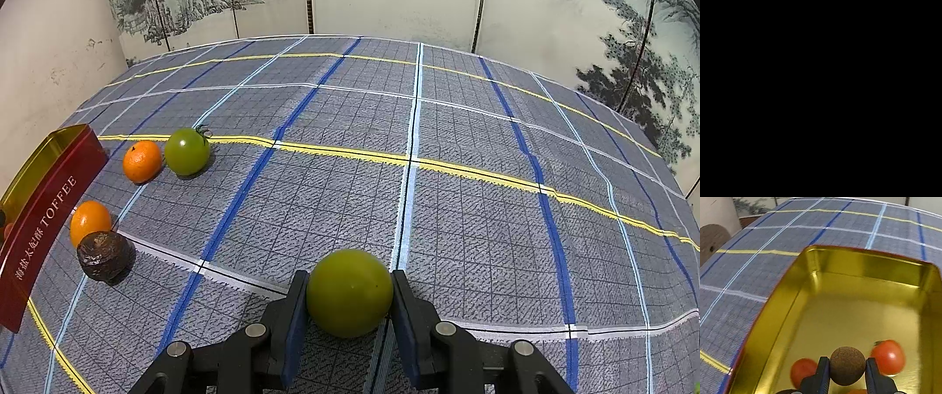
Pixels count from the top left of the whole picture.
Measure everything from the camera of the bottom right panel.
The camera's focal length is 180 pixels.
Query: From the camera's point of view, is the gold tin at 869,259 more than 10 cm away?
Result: Yes
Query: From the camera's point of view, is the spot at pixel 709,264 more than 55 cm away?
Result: No
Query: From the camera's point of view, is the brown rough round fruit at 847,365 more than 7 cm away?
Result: Yes
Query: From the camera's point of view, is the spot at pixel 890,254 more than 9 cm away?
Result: Yes
